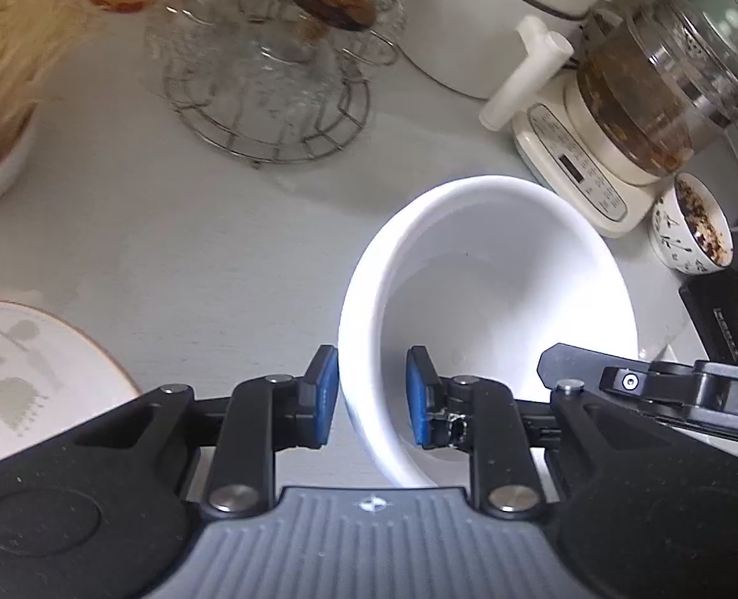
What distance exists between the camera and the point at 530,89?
1.159ft

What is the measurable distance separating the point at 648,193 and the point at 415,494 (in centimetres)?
50.9

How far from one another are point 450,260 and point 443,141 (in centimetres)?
25.6

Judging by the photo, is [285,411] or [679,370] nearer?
[285,411]

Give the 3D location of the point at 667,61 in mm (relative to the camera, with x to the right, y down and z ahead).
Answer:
(268, -204, 322)

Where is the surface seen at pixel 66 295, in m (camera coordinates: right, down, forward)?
(-0.183, 0.002, 0.247)

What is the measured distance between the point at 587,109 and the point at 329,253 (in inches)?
11.88

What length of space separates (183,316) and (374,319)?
0.183 meters

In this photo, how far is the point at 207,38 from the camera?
0.242 m

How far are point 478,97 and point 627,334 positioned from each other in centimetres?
34.1

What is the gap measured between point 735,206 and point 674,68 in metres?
0.478

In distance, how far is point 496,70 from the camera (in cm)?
39.1

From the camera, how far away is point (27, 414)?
198 mm

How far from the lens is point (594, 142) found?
41.9 cm

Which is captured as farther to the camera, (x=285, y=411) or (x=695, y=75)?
(x=695, y=75)

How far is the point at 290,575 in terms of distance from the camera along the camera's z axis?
49 millimetres

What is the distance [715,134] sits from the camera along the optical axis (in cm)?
35.4

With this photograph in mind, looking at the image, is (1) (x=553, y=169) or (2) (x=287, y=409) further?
(1) (x=553, y=169)

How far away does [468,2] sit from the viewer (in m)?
0.339

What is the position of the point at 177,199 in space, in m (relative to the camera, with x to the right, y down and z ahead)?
(-0.128, -0.064, 0.295)

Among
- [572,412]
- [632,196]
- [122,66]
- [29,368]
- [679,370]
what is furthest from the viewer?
[632,196]

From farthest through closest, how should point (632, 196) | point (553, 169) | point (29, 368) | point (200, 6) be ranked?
point (632, 196)
point (553, 169)
point (200, 6)
point (29, 368)

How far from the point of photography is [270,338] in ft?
0.950
